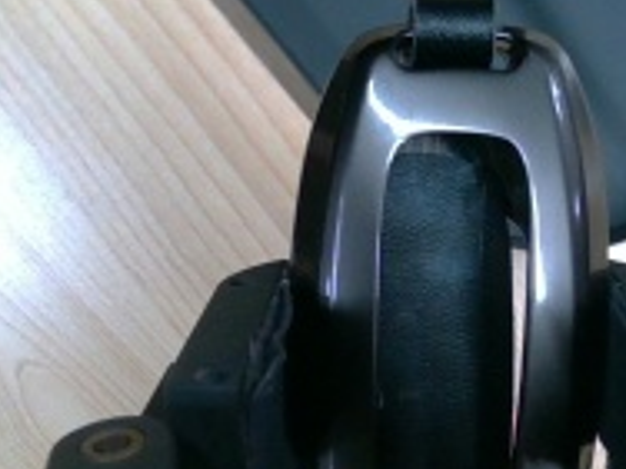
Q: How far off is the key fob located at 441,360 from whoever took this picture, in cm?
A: It's about 9.2 cm away.
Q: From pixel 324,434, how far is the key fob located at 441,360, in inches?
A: Straight line: 0.7 in.
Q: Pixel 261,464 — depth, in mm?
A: About 77 mm from the camera.
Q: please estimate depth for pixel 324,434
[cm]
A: Depth: 9.3 cm.
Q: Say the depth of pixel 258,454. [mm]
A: 77 mm or so.
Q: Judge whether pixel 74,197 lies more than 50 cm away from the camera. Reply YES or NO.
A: NO.
